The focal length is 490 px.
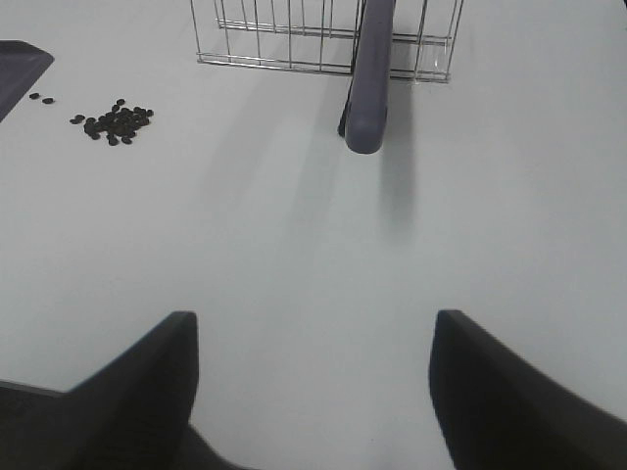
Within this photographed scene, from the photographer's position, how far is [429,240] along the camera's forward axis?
0.425 m

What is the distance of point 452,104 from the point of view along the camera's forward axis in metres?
0.545

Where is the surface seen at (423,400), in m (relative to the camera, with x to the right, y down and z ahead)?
(0.075, 0.125, 0.338)

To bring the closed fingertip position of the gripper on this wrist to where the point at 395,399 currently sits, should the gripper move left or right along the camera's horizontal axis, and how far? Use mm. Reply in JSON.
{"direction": "right", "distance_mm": 56}

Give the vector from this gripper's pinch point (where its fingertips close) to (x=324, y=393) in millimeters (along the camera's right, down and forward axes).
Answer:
(7, 90, 221)

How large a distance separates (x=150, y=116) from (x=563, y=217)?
1.383 feet

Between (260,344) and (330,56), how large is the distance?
1.254ft

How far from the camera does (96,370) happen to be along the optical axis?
351 mm

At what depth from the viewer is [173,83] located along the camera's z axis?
0.564 meters

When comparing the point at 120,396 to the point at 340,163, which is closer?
the point at 120,396

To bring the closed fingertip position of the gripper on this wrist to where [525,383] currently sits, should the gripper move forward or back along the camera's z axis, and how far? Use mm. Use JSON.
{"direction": "back", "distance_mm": 36}

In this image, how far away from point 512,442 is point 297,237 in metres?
0.351

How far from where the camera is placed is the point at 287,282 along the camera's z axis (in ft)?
1.303

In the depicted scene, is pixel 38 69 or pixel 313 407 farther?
pixel 38 69

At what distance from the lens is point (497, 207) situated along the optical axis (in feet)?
1.473

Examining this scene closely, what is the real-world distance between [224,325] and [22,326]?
15.2cm

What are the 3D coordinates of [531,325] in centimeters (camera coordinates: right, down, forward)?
(16.5, 8.1, 37.5)

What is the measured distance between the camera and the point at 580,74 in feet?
1.901

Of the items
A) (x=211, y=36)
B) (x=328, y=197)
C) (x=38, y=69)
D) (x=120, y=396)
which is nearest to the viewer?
(x=120, y=396)

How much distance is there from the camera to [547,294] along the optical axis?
39.2cm

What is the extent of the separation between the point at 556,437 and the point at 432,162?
0.435 metres

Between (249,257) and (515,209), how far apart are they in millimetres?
244

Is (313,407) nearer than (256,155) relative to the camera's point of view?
Yes

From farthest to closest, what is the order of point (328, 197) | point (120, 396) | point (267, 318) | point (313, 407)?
point (328, 197), point (267, 318), point (313, 407), point (120, 396)

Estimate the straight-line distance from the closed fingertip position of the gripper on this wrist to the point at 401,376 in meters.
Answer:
0.250

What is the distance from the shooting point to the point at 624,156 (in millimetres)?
493

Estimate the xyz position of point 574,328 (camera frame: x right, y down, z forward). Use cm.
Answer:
(19.7, 8.3, 37.4)
